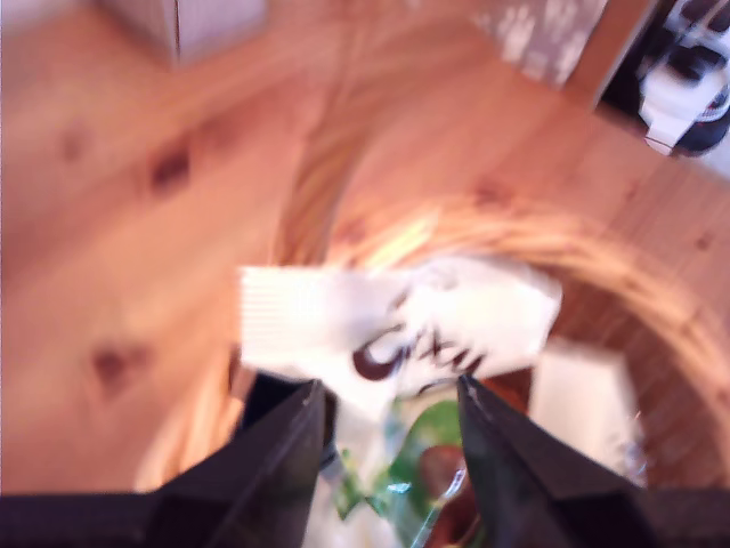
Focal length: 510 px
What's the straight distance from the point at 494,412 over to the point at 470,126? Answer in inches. 14.5 in
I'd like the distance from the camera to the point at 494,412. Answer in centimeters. 10.7 cm
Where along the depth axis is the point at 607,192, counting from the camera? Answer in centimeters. 40.5 cm
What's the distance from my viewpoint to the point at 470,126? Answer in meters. 0.436 m
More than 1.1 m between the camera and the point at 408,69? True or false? false
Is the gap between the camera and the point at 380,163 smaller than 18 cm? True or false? false
